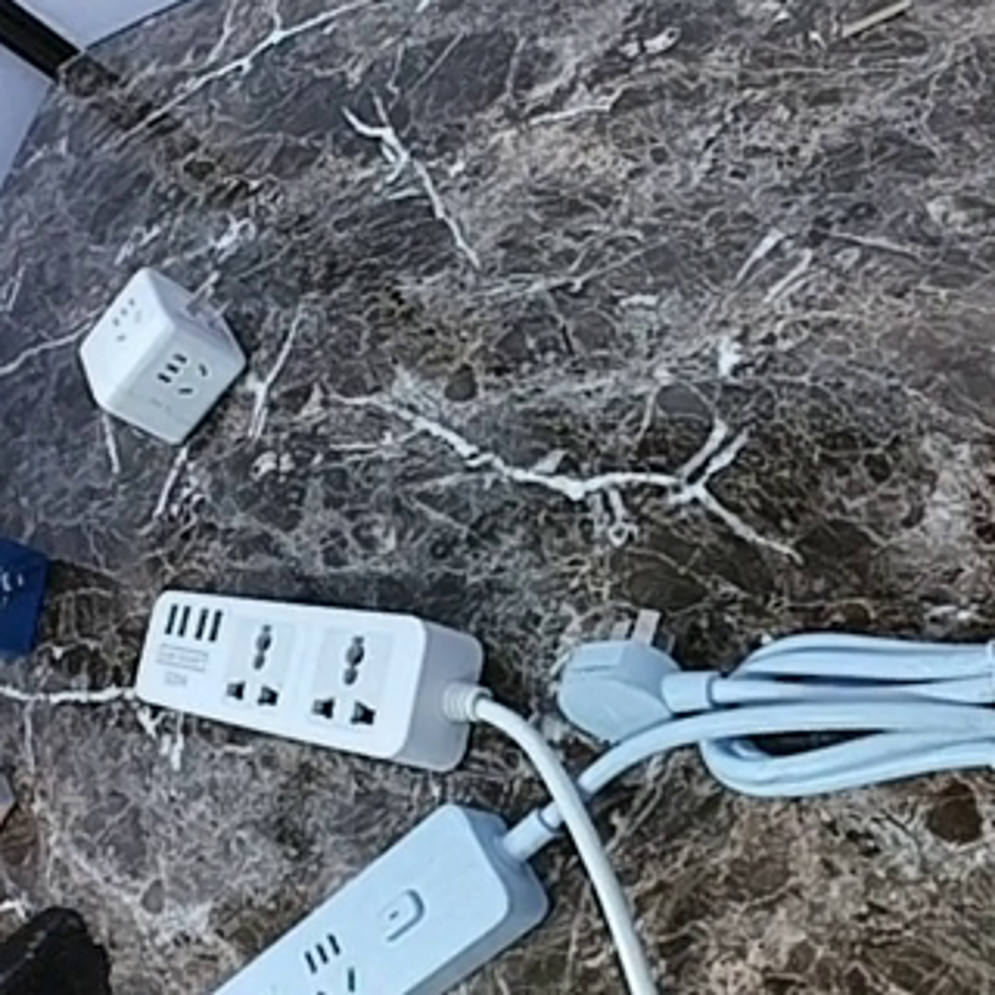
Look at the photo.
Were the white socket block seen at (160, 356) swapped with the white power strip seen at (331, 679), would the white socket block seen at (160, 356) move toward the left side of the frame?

no

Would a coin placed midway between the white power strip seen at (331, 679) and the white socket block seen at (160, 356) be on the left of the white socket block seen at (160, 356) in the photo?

no

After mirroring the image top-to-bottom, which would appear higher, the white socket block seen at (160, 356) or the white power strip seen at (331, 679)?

the white power strip

